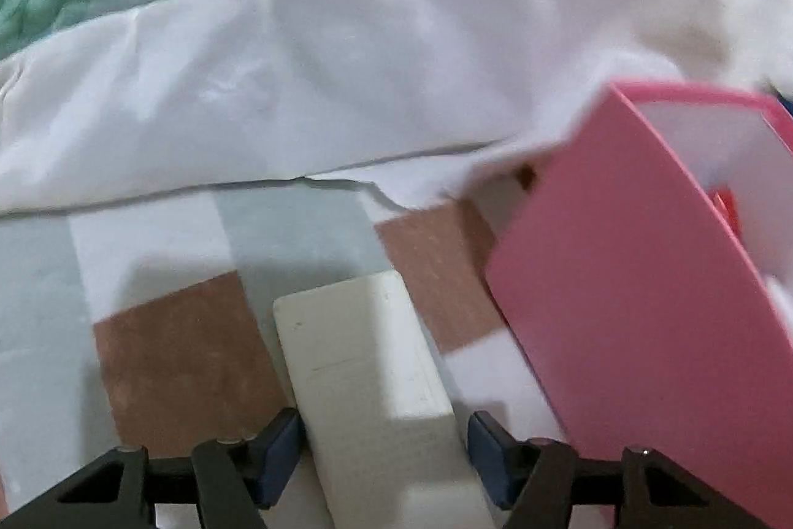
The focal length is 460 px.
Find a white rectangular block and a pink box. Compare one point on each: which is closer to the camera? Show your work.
White rectangular block: pixel (369, 377), depth ~ 16.0 cm
Pink box: pixel (639, 334), depth ~ 12.7 cm
Comparison: 12.7 < 16.0
Closer: pink box
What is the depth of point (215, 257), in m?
0.188
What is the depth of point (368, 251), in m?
0.204
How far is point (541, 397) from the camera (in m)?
0.189
